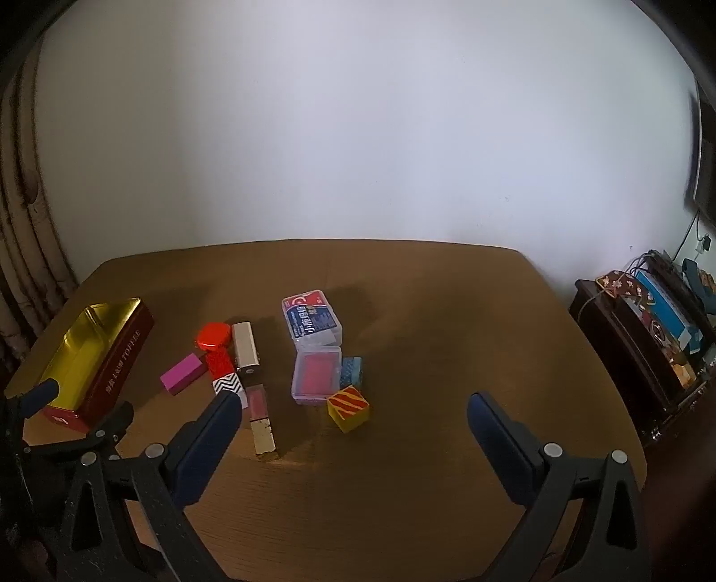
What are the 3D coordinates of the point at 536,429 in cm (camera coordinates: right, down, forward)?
(20.6, 13.4, 24.0)

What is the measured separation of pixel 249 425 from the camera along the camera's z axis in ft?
0.847

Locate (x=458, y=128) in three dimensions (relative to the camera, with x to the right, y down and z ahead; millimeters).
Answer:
(208, -366, 435)

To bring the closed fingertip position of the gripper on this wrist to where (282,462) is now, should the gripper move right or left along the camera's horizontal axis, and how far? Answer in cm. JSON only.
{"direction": "left", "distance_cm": 7.0}

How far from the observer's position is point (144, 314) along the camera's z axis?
35.3 cm

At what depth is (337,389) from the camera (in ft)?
0.910

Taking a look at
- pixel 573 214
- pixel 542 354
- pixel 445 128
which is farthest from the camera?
pixel 573 214

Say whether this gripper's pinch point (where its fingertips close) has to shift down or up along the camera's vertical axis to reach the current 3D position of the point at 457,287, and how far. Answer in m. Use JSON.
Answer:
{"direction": "up", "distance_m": 0.077}

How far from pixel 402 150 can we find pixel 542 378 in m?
0.472

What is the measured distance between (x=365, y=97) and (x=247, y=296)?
432 millimetres

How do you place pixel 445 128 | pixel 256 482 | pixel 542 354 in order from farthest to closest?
pixel 445 128, pixel 542 354, pixel 256 482

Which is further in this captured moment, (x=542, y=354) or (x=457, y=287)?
(x=457, y=287)

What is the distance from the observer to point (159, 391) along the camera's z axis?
277 millimetres

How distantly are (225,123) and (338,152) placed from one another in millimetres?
255

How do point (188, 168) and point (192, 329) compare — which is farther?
point (188, 168)

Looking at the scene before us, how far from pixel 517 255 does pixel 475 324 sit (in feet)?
1.041

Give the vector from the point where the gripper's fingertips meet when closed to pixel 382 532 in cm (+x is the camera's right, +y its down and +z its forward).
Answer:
(2.3, 15.0, 4.5)

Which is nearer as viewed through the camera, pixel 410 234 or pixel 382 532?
pixel 382 532

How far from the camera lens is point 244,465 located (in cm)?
22.1

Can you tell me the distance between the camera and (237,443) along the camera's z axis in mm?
239

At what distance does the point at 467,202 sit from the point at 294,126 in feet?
1.311

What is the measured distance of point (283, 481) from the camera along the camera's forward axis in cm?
21.2

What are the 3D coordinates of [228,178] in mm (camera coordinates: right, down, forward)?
(-278, -289, 507)

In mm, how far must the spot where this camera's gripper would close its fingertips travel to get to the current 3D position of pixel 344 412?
132

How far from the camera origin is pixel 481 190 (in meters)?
0.515

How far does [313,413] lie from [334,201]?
437 mm

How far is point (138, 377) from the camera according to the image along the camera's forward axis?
29.0 centimetres
